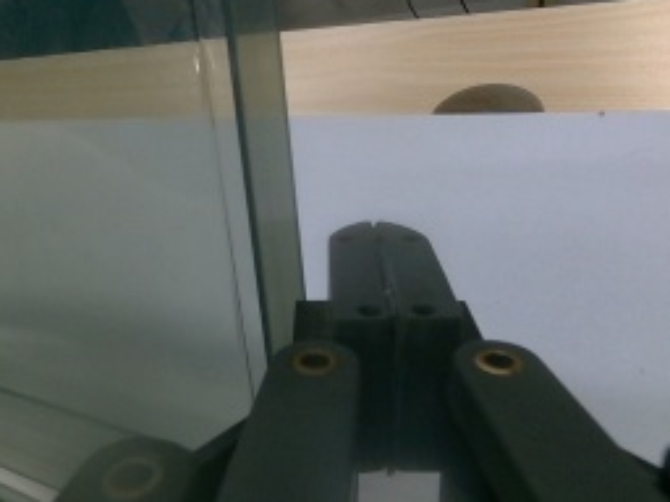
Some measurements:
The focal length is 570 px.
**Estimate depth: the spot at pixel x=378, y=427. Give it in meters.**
It's about 0.081 meters away.

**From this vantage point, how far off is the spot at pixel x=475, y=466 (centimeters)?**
It's roughly 6.6 centimeters from the lens.

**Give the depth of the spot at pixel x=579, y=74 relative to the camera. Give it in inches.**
Maybe 9.9 inches.

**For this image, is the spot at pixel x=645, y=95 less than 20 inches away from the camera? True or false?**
True

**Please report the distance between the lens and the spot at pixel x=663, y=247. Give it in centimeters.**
Looks like 16.9 centimeters.

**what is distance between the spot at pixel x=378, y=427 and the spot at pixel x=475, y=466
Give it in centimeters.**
It comes to 1.8 centimeters.

